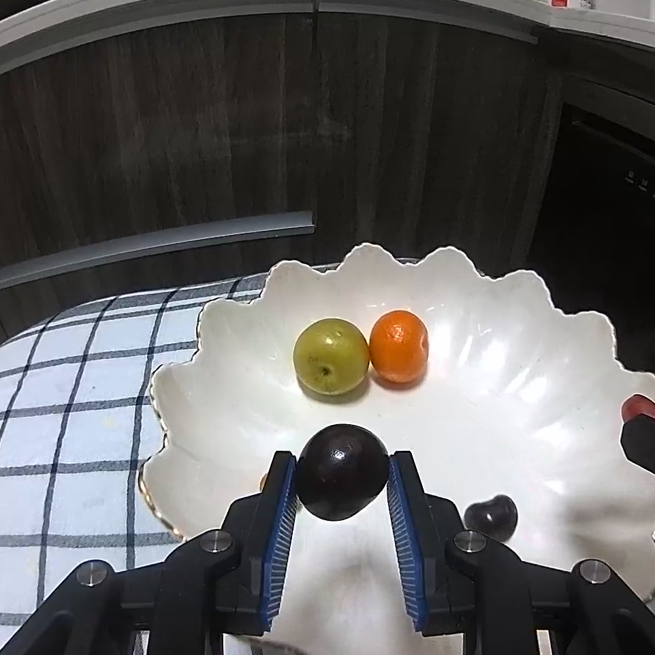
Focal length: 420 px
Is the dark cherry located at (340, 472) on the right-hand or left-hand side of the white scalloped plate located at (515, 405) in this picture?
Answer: Left.
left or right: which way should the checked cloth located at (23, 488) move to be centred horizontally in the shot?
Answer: Right.
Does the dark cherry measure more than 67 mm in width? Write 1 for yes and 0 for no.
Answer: 0
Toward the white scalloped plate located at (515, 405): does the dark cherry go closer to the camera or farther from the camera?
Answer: Farther.
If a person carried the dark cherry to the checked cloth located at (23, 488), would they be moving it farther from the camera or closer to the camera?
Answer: Farther.
